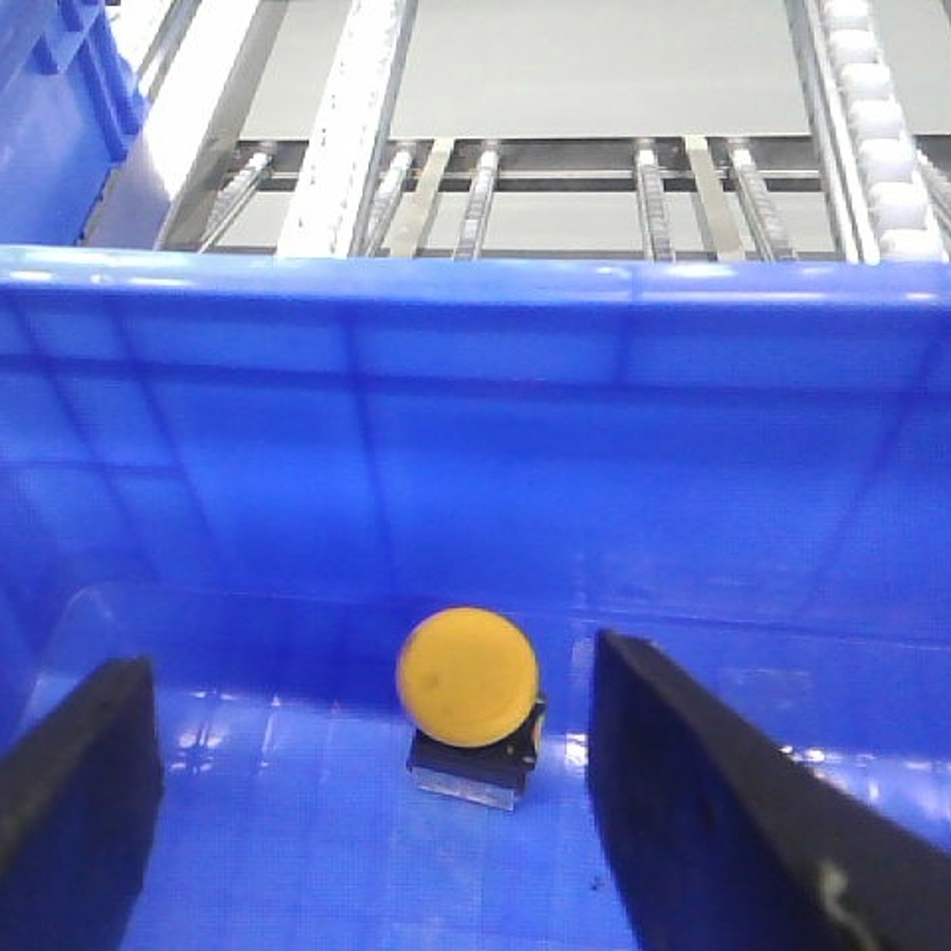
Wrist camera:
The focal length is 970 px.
Width of the yellow cap at (466,664) please. [inches] Just the number.
Answer: 1.5
What's the distance from my viewpoint to the yellow cap at (466,664), in inches? Just the number.
Answer: 10.5
